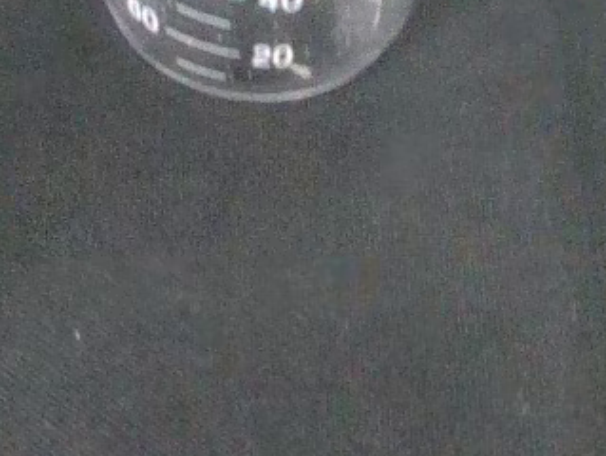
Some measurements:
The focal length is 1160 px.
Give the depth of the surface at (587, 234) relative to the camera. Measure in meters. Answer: Maybe 0.170 m.
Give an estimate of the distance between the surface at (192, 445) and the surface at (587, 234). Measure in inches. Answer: About 2.5 in apart.
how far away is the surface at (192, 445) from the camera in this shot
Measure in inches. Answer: The camera is 6.0 in from the surface at (192, 445).
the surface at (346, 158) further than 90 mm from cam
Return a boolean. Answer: True
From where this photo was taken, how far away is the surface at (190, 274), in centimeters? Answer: That's 16.1 cm.
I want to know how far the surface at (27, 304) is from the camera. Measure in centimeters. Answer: Estimated at 15.7 cm.
